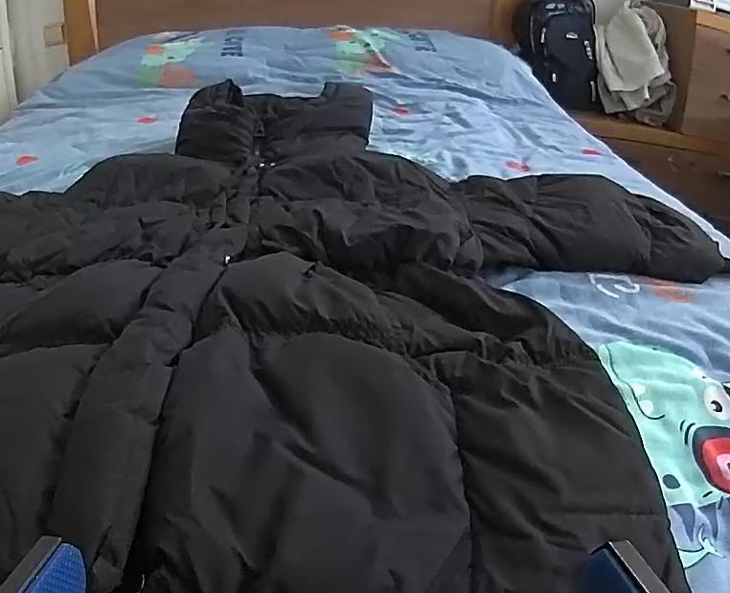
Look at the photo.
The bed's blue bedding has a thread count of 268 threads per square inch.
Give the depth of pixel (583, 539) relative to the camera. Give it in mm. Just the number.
241

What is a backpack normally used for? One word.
Carrying

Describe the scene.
A black puffy coat is spread out on a bed with blue bedding printed with cartoon designs. Behind it is a wooden headboard, and a dark backpack and some light-colored fabric sit on wooden furniture to the right. The tips of a gripper show at the bottom corners.

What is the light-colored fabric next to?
It is next to the dark backpack.

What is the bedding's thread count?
The bedding's thread count is 268 threads per square inch.

